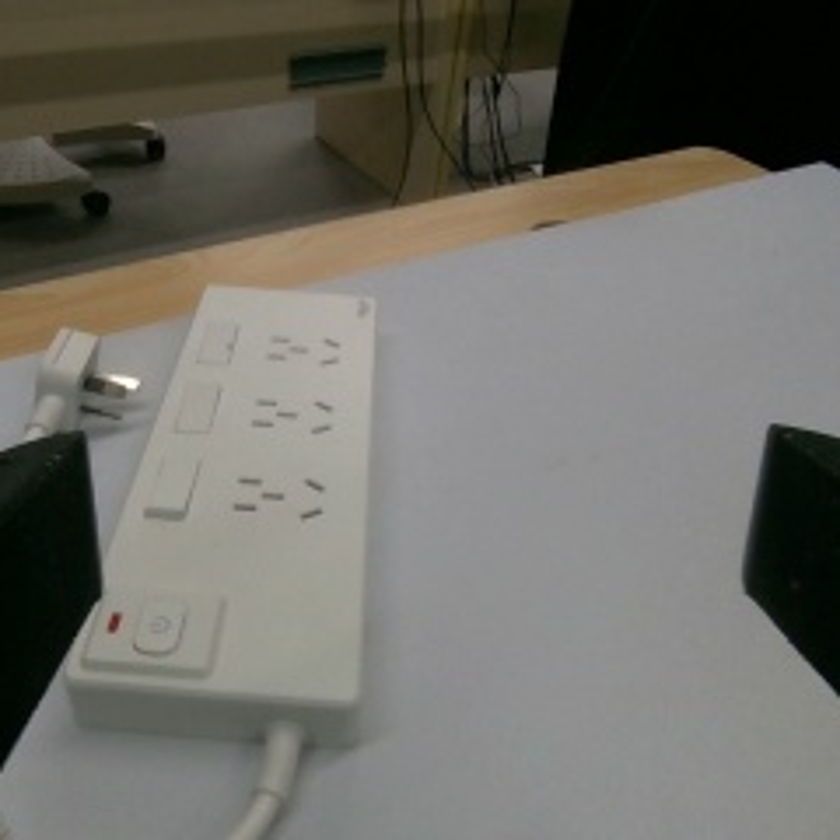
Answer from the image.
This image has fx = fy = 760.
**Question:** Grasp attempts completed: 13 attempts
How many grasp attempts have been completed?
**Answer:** A total of 13 grasp attempts have been completed.

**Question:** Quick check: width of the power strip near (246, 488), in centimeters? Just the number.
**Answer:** 8.5

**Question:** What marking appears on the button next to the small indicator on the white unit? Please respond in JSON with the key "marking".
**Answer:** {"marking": "power symbol"}

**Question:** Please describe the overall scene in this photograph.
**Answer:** A white multi-socket extension unit lies on a pale surface atop a wooden table, with its plug resting beside it. Two dark gripper jaws frame the view at the left and right edges. In the background, there are hanging cables, furniture and a wheeled base on a grey floor.

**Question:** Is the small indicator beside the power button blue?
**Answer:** No, the small indicator beside the power button is red.

